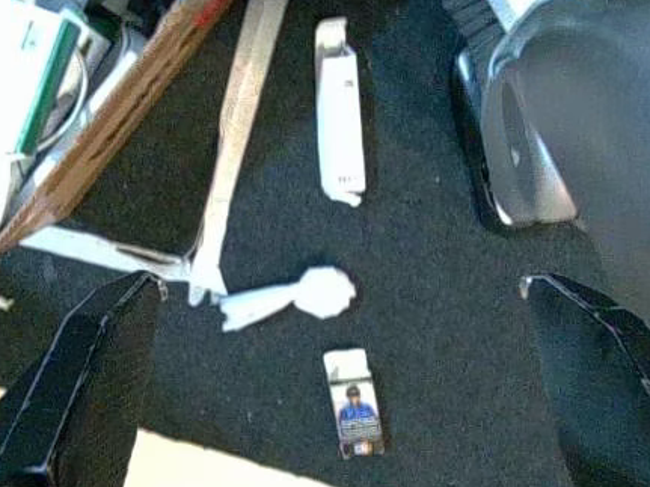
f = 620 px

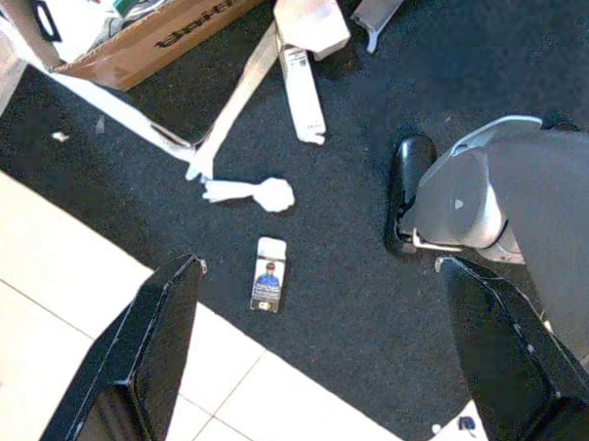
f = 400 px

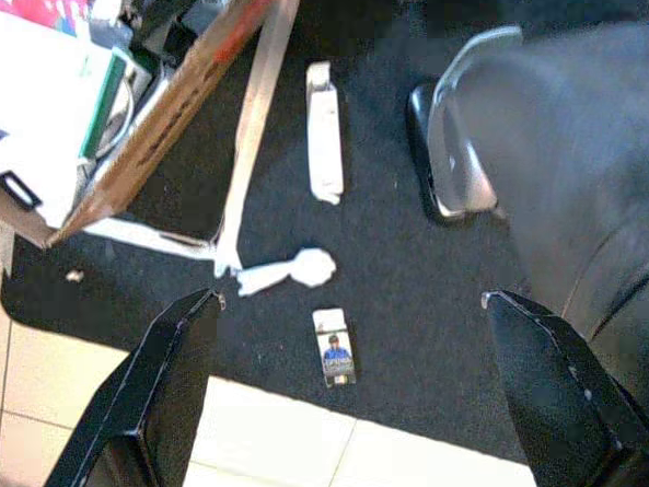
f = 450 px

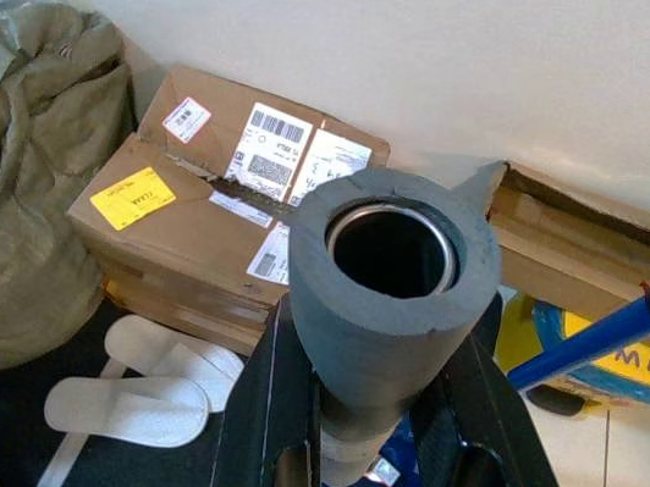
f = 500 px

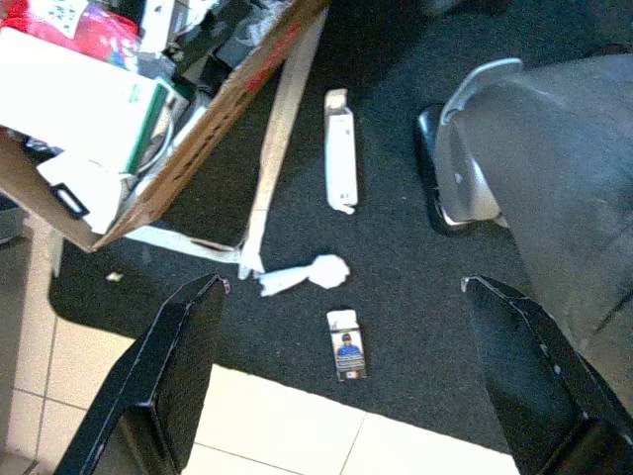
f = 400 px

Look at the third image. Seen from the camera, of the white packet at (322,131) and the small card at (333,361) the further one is the small card.
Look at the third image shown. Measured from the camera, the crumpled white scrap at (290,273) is 62 cm away.
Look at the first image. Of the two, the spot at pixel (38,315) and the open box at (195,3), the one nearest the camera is the open box at (195,3).
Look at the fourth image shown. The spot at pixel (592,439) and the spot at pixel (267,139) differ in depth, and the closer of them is the spot at pixel (267,139).
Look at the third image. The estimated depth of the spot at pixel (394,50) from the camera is 56 cm.
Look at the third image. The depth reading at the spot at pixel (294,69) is 56 cm.
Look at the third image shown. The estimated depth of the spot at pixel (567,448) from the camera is 7 cm.
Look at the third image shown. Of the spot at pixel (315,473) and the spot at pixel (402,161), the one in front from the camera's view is the spot at pixel (402,161).
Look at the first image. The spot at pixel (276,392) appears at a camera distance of 68 cm.
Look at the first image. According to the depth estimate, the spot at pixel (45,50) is 45 cm from the camera.
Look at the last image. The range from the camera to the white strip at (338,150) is 57 cm.
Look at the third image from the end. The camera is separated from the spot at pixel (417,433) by 72 cm.
